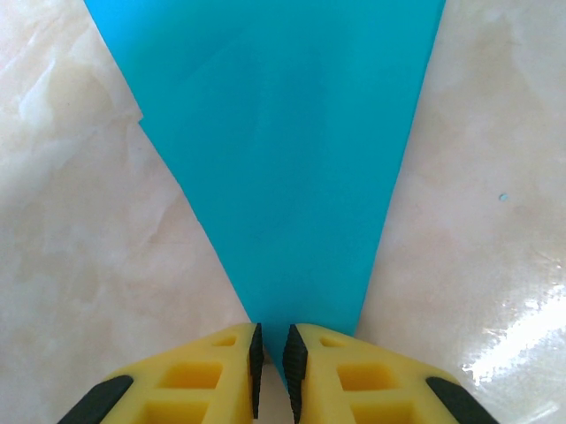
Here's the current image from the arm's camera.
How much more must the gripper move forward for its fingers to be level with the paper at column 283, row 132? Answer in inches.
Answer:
0.7 inches.
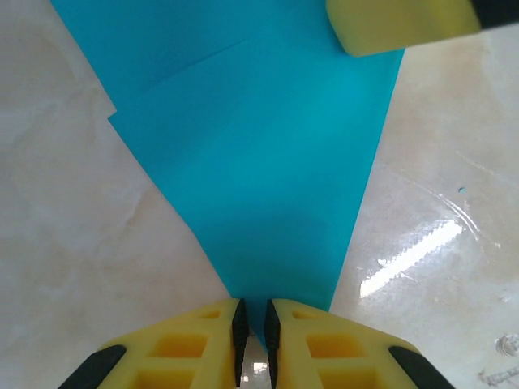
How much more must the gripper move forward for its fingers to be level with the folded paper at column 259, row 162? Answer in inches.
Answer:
0.5 inches.
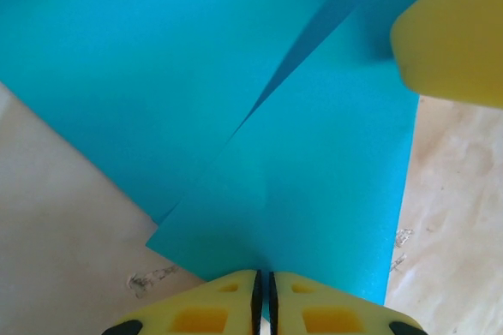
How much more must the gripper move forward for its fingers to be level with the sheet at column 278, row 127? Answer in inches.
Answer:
0.6 inches.
